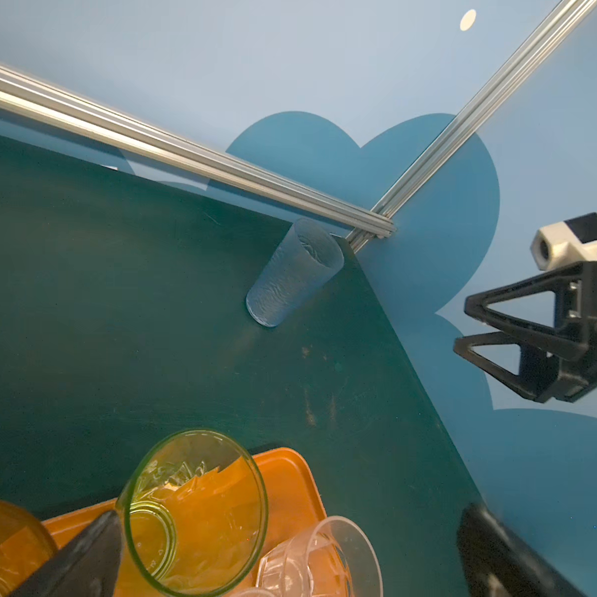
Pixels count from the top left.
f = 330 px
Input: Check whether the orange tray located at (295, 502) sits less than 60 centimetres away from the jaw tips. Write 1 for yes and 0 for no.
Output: 1
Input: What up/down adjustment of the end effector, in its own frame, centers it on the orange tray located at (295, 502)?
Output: down: 24.3 centimetres
